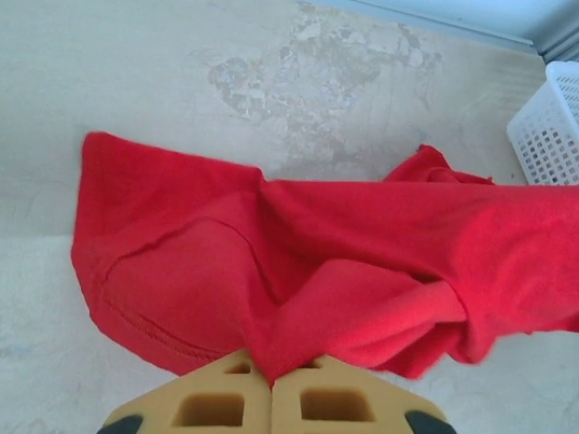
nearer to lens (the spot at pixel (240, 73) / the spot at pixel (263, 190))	the spot at pixel (263, 190)
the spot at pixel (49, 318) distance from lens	29.9 cm
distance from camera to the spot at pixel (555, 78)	57.6 cm
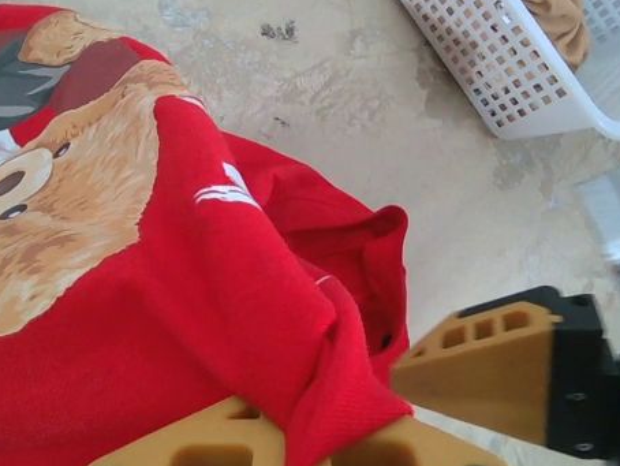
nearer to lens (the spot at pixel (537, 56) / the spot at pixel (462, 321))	the spot at pixel (462, 321)
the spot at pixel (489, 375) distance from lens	19.9 cm
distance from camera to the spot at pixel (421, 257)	39.2 cm
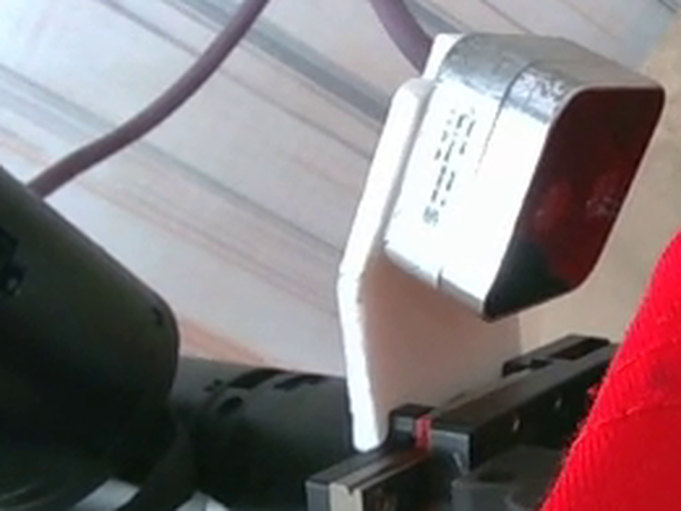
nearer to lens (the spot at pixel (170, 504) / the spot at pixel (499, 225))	the spot at pixel (499, 225)
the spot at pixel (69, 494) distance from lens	20.4 cm
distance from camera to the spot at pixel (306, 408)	21.2 cm
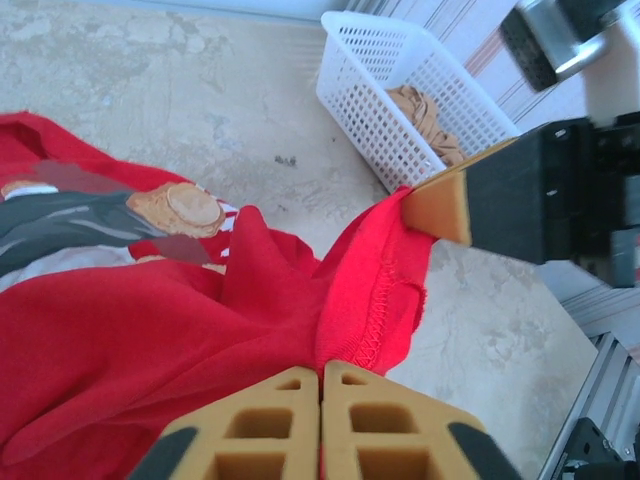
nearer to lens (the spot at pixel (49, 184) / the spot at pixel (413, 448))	the spot at pixel (413, 448)
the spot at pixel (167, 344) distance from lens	17.9 cm
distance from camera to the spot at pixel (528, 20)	17.4 cm
